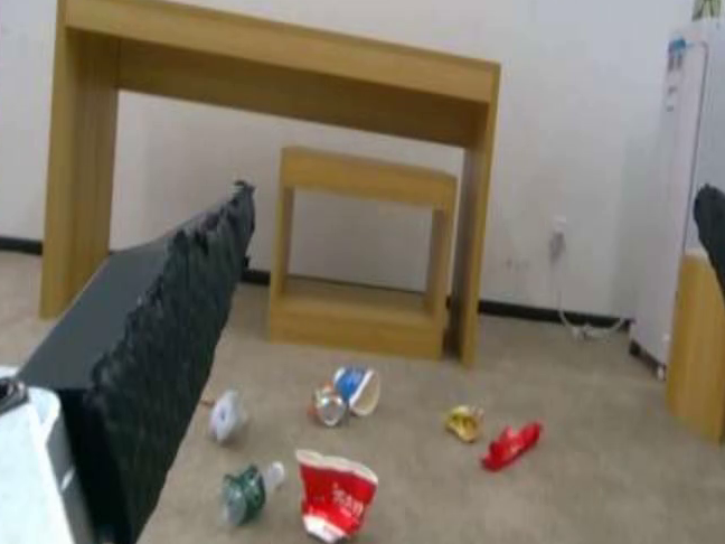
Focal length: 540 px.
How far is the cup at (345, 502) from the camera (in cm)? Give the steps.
Actual span: about 12.6 cm
Edge pixels: (302, 493), (369, 508)
Span in pixels = sqrt((369 - 302)^2 + (508 - 493)^2) = 69 px
Depth = focal length * actual span / span in pixels = 540 * 12.6 / 69 = 98.6 cm
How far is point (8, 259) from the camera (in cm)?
206.4
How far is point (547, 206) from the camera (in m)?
2.406
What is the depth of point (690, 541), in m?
1.094
